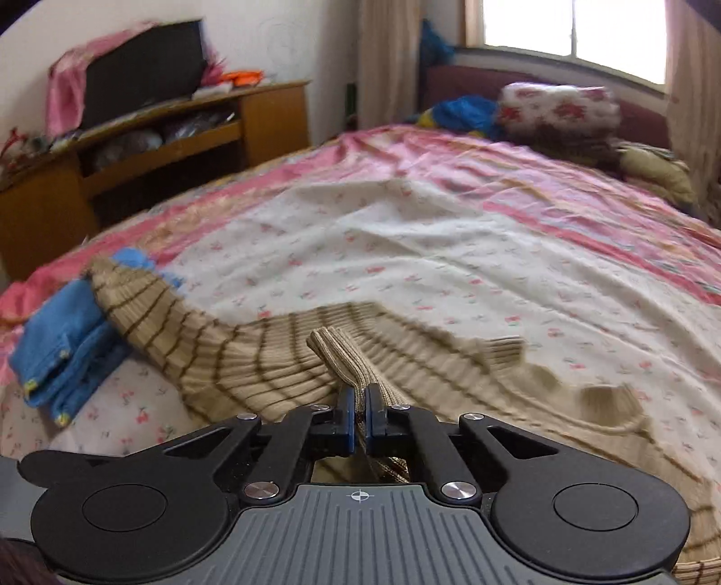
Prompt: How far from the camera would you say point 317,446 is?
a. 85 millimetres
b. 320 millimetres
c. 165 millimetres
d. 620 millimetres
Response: a. 85 millimetres

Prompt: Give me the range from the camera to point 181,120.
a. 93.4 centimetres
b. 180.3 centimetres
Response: a. 93.4 centimetres

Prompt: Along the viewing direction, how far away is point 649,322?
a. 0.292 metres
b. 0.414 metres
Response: a. 0.292 metres

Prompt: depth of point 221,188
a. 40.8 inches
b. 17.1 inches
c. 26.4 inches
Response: c. 26.4 inches

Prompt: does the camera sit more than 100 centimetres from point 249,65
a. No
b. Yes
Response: b. Yes

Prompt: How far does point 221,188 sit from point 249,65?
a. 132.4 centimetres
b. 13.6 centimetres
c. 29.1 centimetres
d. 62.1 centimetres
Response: a. 132.4 centimetres

